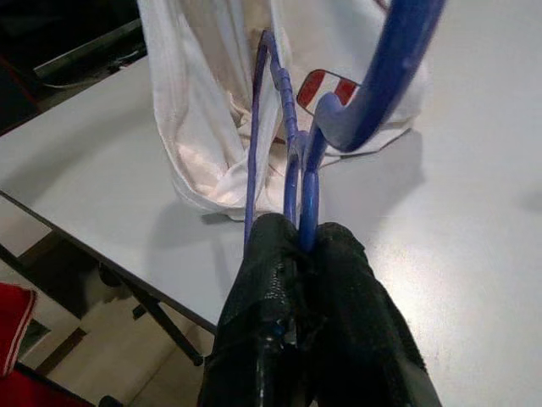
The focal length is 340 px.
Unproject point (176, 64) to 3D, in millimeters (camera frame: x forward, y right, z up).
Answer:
(171, -46, 70)

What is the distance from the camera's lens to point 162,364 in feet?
3.032

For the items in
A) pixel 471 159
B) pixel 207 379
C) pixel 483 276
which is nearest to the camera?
pixel 207 379

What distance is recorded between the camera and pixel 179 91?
179 millimetres

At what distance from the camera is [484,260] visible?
16.0 cm

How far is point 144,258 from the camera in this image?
21.3cm

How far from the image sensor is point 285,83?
0.569ft

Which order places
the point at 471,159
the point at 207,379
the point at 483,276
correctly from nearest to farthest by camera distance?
1. the point at 207,379
2. the point at 483,276
3. the point at 471,159

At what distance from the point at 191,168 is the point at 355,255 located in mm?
151

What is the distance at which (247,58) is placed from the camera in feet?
0.657

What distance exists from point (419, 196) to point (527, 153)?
72 mm

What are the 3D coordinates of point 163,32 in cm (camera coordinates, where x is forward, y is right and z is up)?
(16.4, -5.1, 8.2)

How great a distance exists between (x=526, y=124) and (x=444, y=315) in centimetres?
15.5

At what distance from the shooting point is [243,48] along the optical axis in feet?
0.638

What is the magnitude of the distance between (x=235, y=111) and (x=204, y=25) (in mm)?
56

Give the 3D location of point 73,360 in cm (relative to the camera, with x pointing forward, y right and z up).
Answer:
(101.0, -57.0, -45.8)

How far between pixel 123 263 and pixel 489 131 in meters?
0.250

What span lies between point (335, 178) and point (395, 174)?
0.120 ft

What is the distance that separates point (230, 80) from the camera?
0.213m

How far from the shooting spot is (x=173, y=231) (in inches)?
8.77

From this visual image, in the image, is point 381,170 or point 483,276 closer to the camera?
point 483,276

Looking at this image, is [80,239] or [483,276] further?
[80,239]

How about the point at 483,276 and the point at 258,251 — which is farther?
the point at 483,276
